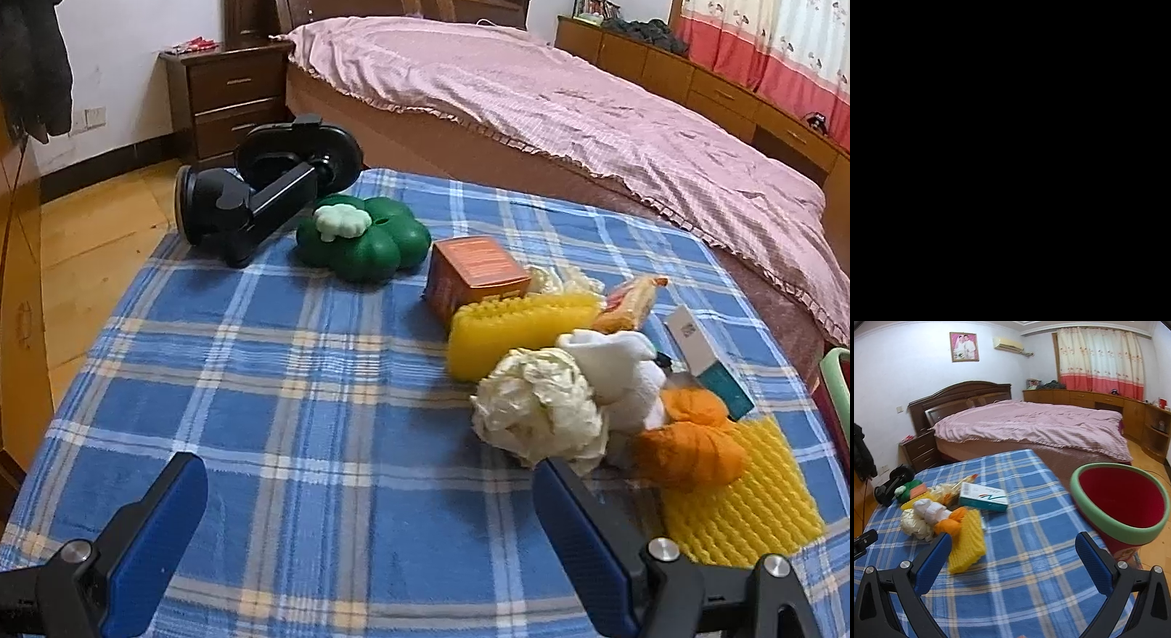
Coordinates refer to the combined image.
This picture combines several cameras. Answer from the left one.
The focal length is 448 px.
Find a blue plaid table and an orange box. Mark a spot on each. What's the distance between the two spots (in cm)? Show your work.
Blue plaid table: at (305, 364), depth ≈ 24.7 cm
Orange box: at (477, 278), depth ≈ 24.3 cm
Gap in the image plane ≈ 10.7 cm
Depth gap = 24.7 − 24.3 = 0.4 cm
Total distance = √(gap in the image plane² + depth gap²) = √(10.7² + 0.4²) = 10.7 cm
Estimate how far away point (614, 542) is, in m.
0.071
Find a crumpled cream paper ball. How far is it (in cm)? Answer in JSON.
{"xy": [538, 405], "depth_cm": 17.4}
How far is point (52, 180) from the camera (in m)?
1.458
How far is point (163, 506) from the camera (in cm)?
8.6
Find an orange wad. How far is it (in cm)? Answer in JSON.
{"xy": [694, 448], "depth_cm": 16.3}
